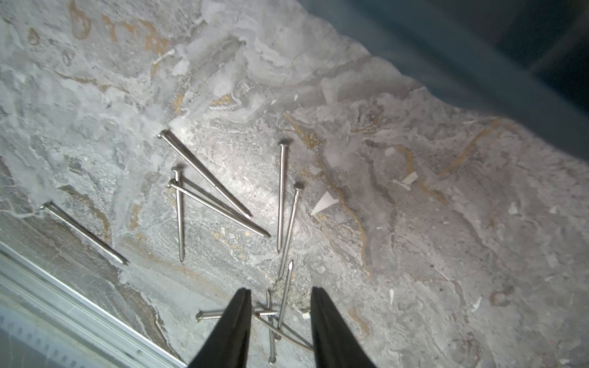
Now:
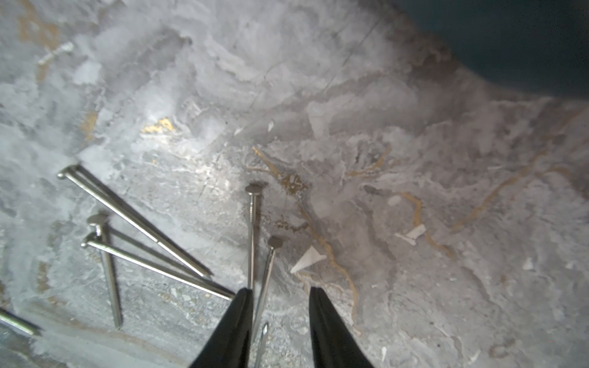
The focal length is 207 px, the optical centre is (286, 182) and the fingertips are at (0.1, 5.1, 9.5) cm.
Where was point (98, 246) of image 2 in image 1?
[177, 187]
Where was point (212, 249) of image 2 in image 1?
[253, 194]
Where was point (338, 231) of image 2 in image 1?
[347, 178]
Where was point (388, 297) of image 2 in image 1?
[391, 239]
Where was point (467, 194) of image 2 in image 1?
[449, 145]
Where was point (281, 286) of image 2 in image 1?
[304, 226]
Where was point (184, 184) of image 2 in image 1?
[236, 142]
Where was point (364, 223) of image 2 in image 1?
[367, 171]
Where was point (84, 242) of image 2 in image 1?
[166, 187]
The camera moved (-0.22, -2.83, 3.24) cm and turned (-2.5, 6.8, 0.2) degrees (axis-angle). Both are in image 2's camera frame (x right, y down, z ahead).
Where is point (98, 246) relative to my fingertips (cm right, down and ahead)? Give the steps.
Same point in image 1: (177, 187)
Lens distortion: small
Without the rotation = (177, 187) rotated by (2.5, -6.8, -0.2) degrees = (143, 178)
Shift in y = 178 - 246 = -68 px
Pixels from centre = 178 - 182 = -4 px
Depth = (focal length · move down - pixels from centre · move ahead) / shift = (207 · (-2.83) - (-4) · 3.24) / (-68) = (-585.81 - (-12.96)) / (-68) = -572.85 / (-68) = 8.4 cm
Right of the camera ≈ -7.7 cm
Down from the camera ≈ 2.4 cm
From the fingertips = (right, down, depth) - fingertips = (-7.7, 2.4, 8.4) - (0.1, 5.1, 9.5) = (-7.8, -2.7, -1.1) cm
Would closing now pinch that exact spot? no
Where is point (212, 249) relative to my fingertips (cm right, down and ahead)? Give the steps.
Same point in image 1: (253, 194)
Lens distortion: small
Without the rotation = (253, 194) rotated by (2.5, -6.8, -0.2) degrees = (227, 185)
Shift in y = 185 - 249 = -64 px
Pixels from centre = 185 - 182 = 3 px
Depth = (focal length · move down - pixels from centre · move ahead) / shift = (207 · (-2.83) - 3 · 3.24) / (-64) = (-585.81 - 9.72) / (-64) = -595.53 / (-64) = 9.3 cm
Right of the camera ≈ -3.3 cm
Down from the camera ≈ 2.8 cm
From the fingertips = (right, down, depth) - fingertips = (-3.3, 2.8, 9.3) - (0.1, 5.1, 9.5) = (-3.4, -2.3, -0.2) cm
Would closing now pinch that exact spot? no
